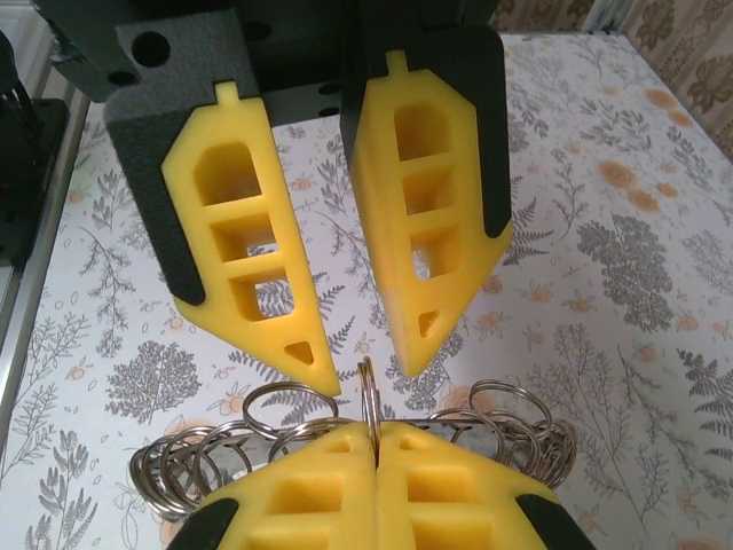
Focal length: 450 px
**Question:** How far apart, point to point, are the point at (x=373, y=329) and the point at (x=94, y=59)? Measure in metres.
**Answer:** about 0.287 m

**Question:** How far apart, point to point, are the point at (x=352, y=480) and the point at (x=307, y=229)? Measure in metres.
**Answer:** about 0.344 m

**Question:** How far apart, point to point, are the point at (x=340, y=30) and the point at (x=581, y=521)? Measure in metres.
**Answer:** about 0.325 m

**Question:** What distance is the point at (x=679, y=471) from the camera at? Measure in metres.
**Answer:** about 0.315 m

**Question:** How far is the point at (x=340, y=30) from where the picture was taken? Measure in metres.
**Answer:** about 0.095 m

